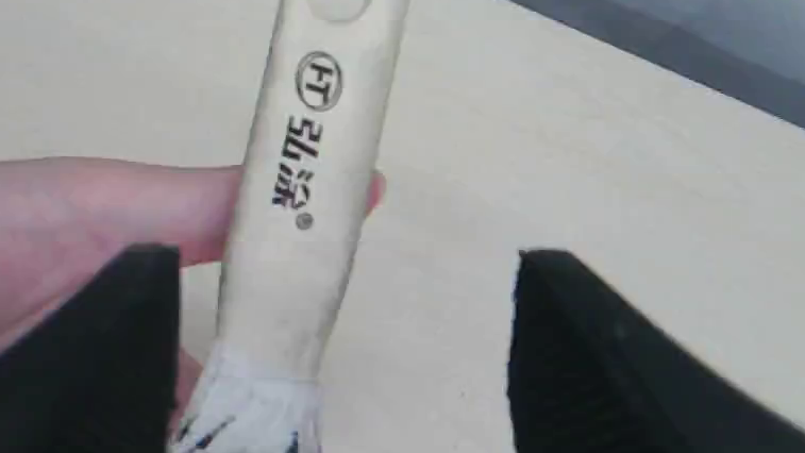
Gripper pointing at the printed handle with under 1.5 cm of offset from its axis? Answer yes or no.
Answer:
No.
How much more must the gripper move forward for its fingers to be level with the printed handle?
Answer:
2.3 cm.
